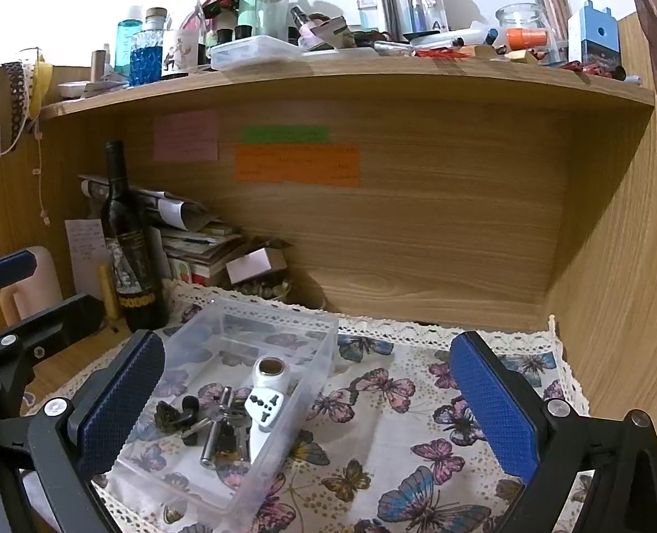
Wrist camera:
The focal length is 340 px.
(1) Estimate the camera's range to point x=23, y=246. [inches] Just the number.
Solution: 14.6
(2) What's the distance to point x=351, y=217 from the camera position in inches? Just the number.
Solution: 20.3
(3) How far is point x=480, y=203 from where the picture was taken in inches? Just the number.
Solution: 17.9
(4) Give me the difference in range between point x=76, y=213 and point x=564, y=44, the first being farther. [inches] Just the number.
Solution: 8.1
